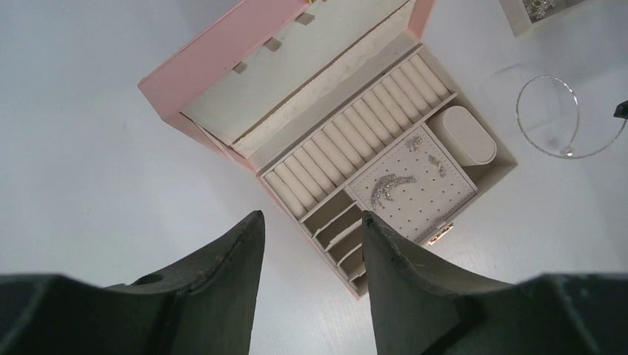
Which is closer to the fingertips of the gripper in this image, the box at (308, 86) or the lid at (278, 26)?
the lid
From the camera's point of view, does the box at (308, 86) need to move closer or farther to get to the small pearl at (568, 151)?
farther
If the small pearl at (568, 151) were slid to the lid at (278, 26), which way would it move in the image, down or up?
up
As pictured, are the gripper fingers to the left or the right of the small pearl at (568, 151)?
left
